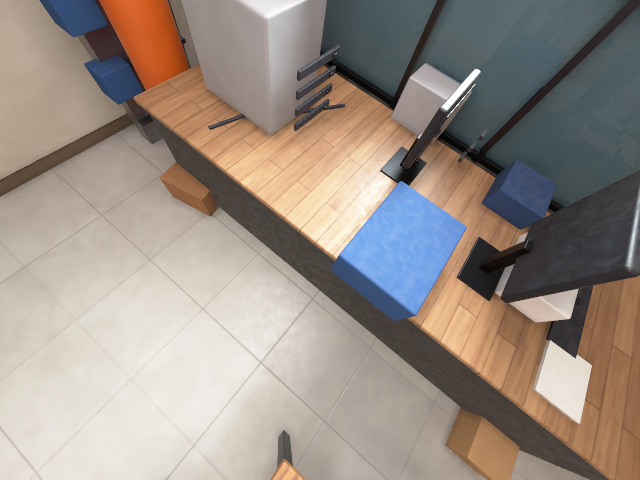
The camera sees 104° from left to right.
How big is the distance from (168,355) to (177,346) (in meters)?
0.075

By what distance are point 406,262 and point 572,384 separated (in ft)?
3.314

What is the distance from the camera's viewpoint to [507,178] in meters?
1.476

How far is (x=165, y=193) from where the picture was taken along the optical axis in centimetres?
225.2

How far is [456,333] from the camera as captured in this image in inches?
48.07

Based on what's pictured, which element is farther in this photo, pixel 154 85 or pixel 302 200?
pixel 154 85

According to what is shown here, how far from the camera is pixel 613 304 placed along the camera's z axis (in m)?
1.416

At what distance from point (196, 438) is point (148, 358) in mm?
617

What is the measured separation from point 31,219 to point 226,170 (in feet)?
6.201

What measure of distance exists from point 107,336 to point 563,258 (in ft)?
8.524

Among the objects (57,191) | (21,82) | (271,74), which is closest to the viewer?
(271,74)

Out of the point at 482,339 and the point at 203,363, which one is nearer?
the point at 482,339

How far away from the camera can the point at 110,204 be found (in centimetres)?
213.9

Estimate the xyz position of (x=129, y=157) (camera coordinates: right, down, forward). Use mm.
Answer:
(-1793, -777, 2347)

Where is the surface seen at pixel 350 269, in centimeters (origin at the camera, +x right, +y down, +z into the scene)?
(13.3, 12.8, 108.6)

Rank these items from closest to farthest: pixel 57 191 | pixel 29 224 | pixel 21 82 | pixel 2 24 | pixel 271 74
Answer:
pixel 271 74
pixel 2 24
pixel 21 82
pixel 29 224
pixel 57 191

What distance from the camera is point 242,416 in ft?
5.512

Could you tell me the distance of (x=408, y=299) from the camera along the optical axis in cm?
102.5

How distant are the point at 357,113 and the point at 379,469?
95.67 inches

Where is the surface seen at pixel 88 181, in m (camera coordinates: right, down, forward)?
(-2.037, -0.515, 2.194)

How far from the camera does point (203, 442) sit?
5.242ft

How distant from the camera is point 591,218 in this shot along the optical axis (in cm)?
92.1

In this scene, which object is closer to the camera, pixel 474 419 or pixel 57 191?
pixel 474 419
